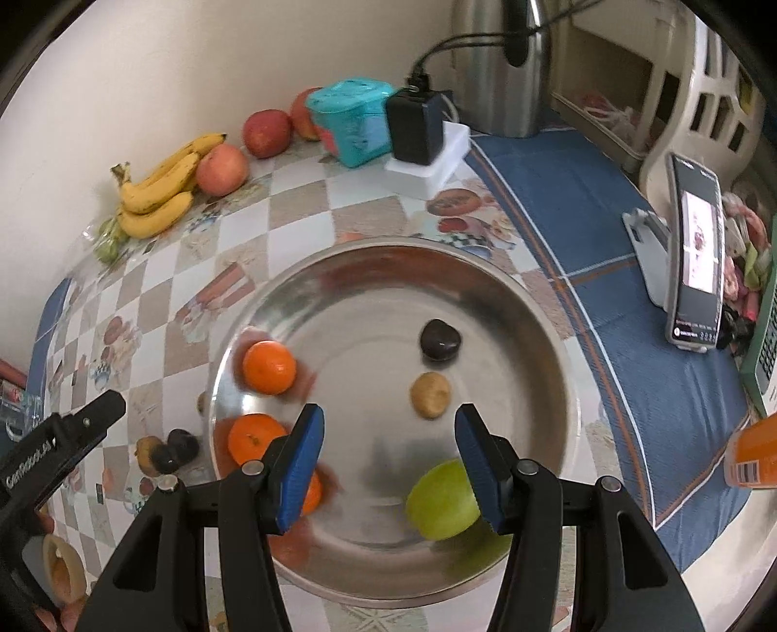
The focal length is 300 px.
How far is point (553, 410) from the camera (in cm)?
15.0
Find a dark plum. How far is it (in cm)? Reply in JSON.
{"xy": [440, 341], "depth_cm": 18.3}
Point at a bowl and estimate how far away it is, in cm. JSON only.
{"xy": [534, 311], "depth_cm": 16.5}
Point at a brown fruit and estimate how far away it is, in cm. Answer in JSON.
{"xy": [430, 394], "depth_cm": 16.7}
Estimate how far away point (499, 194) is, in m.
0.25
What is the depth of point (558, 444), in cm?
13.8
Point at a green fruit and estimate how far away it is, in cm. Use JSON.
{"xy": [440, 501], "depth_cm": 13.1}
